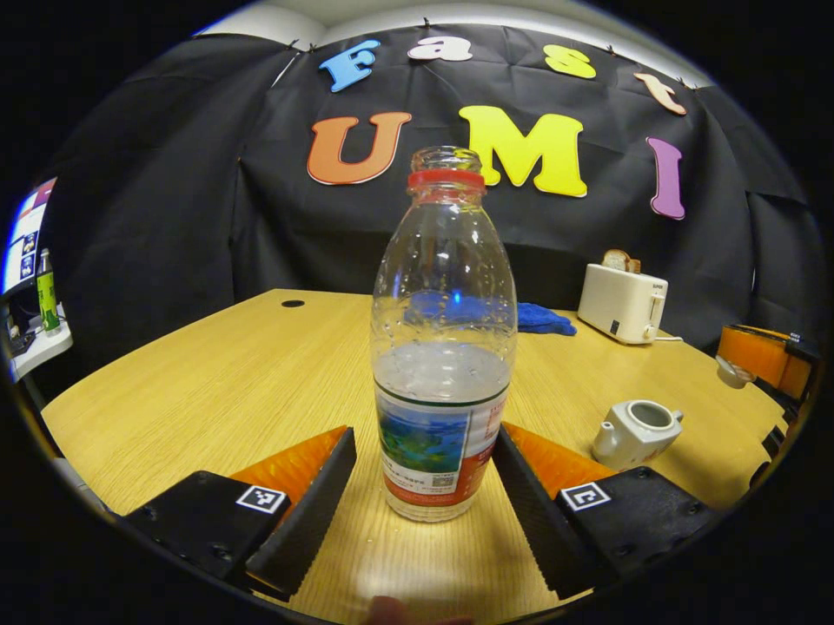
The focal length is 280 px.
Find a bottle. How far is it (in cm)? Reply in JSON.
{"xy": [442, 300], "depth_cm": 9.0}
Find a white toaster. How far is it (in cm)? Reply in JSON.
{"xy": [624, 296], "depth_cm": 41.7}
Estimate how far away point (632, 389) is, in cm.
27.2
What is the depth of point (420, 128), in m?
0.544
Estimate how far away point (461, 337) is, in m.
0.092
